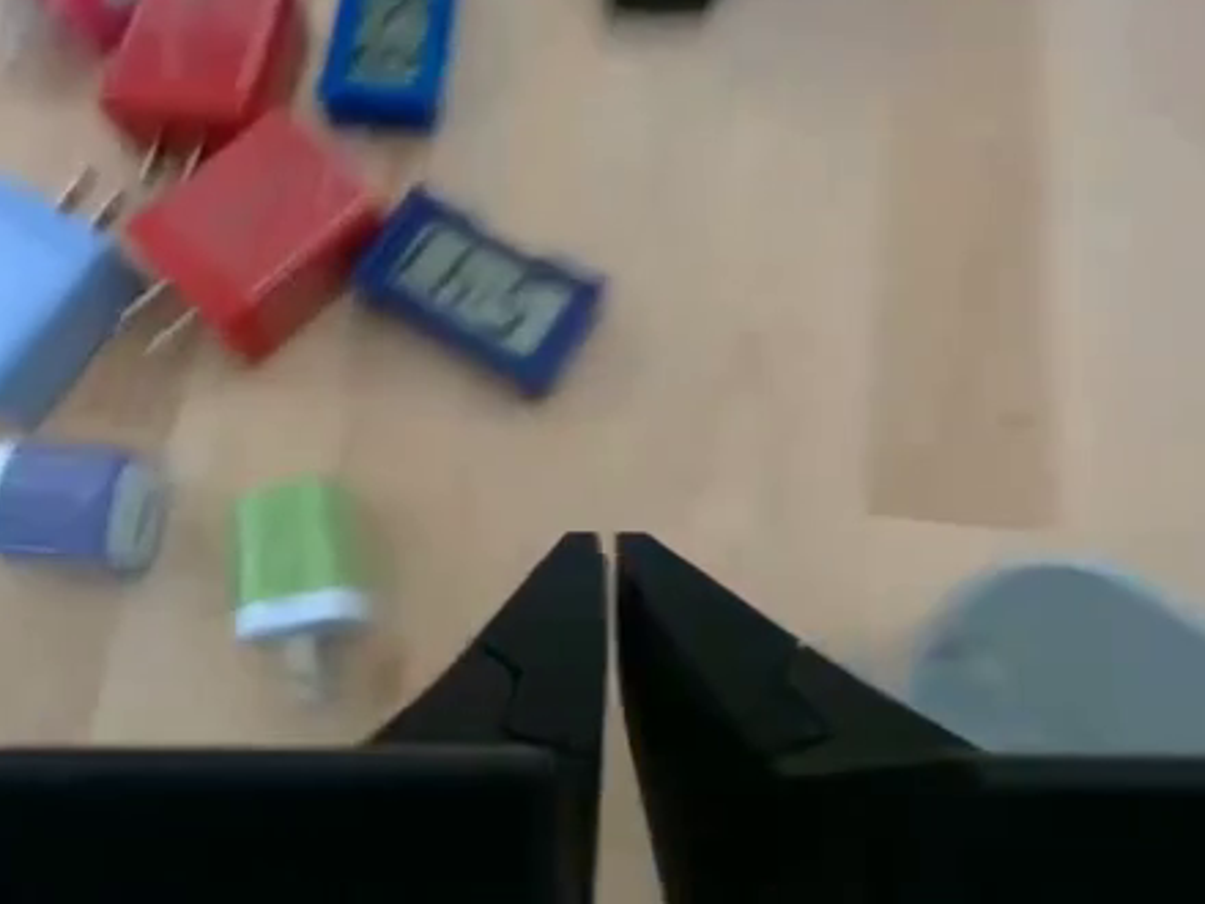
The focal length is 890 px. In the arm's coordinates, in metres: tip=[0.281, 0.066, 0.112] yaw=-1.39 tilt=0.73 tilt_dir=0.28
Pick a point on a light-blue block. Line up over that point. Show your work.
Light-blue block: at (9, 302)
Spot straight below the gripper: (604, 661)
Gap right in the picture ≈ -0.148 m
Gap up in the picture ≈ 0.084 m
Picture right, in the arm's axes = (cos(yaw), sin(yaw)) = (cos(-1.39), sin(-1.39)) = (0.180, -0.984)
Picture up, in the arm's axes = (-sin(yaw), cos(yaw)) = (0.984, 0.180)
Move = gap right × picture right + gap up × picture up = -0.148 × (0.180, -0.984) + 0.084 × (0.984, 0.180) = (0.056, 0.161) m
Target = tip + move = (0.281, 0.066) + (0.056, 0.161) = (0.337, 0.227) m
Length of the move = √(0.056² + 0.161²) = 0.170 m
Already lined up (within 0.02 m)? 0.170 ≥ 0.02, so no
